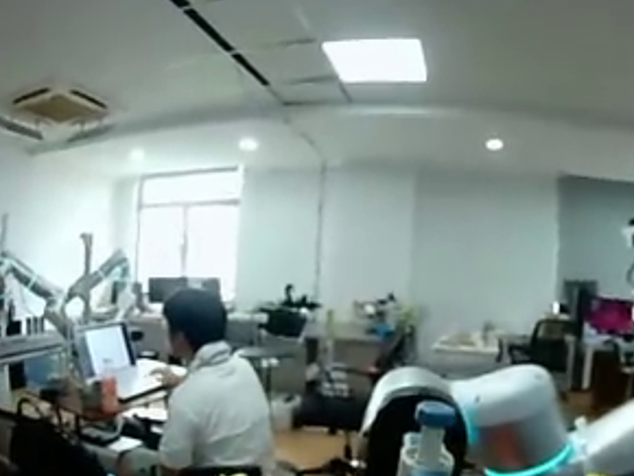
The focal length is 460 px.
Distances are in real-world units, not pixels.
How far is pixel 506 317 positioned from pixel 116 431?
12.898 feet

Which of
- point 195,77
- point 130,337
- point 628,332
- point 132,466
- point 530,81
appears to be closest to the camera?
point 132,466

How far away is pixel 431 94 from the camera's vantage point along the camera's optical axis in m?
3.350

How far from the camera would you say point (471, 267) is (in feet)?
15.559

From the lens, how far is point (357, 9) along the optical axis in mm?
2263

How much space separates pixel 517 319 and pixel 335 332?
83.03 inches

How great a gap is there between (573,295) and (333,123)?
308.3cm

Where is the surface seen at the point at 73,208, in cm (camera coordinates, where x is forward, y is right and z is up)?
(513.4, -299.8, 46.1)

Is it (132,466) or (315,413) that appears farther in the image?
(315,413)

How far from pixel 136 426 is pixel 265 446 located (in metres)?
1.347

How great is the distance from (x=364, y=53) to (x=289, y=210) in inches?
106.71

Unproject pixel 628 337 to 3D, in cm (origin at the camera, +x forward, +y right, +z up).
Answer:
(402.5, 326.3, -97.7)

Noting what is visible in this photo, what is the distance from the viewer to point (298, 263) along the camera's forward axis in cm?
510.3

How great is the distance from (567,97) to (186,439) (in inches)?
125.80

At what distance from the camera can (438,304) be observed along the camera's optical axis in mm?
4747

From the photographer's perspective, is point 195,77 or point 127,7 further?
point 195,77

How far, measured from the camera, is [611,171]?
4.160 m

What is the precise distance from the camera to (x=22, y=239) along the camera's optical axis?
4.337 metres

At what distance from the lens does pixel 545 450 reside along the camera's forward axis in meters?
0.384

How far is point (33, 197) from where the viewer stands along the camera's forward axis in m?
4.508

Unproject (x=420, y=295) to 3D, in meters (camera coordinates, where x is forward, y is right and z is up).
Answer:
(4.802, 1.096, -0.610)

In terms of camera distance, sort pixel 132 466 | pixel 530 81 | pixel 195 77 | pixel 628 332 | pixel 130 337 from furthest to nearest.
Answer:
pixel 628 332, pixel 195 77, pixel 530 81, pixel 130 337, pixel 132 466
